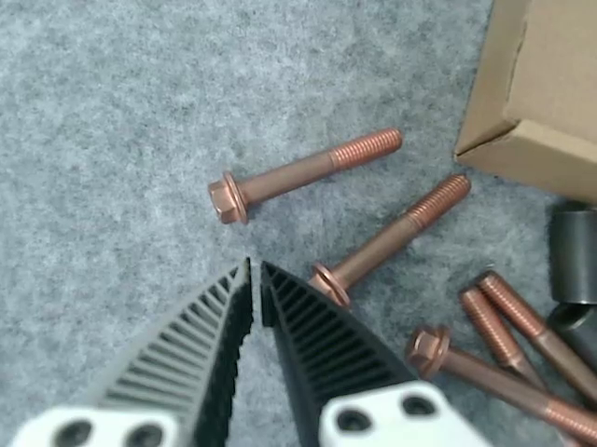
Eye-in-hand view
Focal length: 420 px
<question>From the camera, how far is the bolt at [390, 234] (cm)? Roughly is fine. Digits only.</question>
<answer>15</answer>
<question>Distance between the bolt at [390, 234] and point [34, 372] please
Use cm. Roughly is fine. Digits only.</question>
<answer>13</answer>
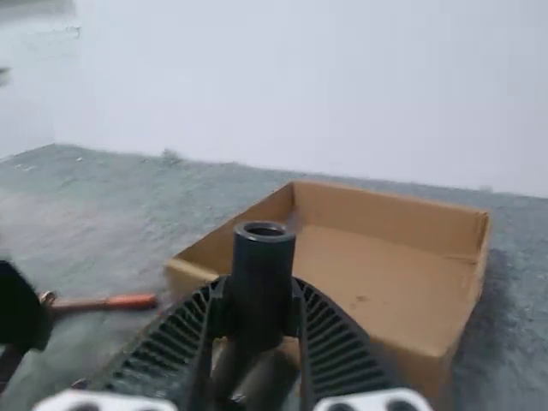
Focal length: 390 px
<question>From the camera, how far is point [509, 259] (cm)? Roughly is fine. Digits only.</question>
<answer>28</answer>
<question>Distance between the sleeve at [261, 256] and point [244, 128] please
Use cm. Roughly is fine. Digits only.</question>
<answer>46</answer>
